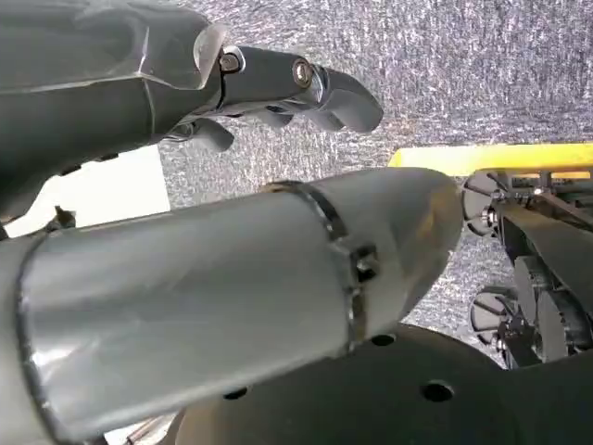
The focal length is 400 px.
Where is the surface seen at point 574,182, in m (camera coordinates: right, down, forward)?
(0.323, -0.047, 0.483)

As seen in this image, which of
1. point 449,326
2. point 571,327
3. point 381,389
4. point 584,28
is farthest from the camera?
point 449,326

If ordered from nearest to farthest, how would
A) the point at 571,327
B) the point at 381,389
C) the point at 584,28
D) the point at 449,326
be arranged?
the point at 381,389, the point at 571,327, the point at 584,28, the point at 449,326

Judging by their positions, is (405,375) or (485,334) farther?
(485,334)

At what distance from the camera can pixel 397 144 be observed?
627 mm

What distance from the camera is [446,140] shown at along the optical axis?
583 millimetres

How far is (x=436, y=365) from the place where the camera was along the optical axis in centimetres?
12.7

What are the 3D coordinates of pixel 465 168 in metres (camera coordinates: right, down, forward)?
(0.235, -0.076, 0.574)

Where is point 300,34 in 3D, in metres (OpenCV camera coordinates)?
(0.006, -0.322, 0.691)

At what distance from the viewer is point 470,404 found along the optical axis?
11.2cm

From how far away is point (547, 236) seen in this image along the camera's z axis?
342 millimetres

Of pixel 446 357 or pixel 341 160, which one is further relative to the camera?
pixel 341 160

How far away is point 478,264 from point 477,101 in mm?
233

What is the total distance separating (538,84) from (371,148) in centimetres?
23.8

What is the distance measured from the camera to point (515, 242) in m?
0.404

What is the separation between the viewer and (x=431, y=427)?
0.346 feet

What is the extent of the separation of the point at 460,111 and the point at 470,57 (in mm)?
69

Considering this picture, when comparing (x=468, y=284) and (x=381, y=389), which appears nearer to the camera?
(x=381, y=389)

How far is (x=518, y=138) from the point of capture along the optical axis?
0.527m

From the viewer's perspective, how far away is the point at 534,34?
49.0 centimetres

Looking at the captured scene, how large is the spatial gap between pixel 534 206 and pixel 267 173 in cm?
47.2

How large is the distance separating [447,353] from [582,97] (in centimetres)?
48.0

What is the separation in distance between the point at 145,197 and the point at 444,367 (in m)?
0.988
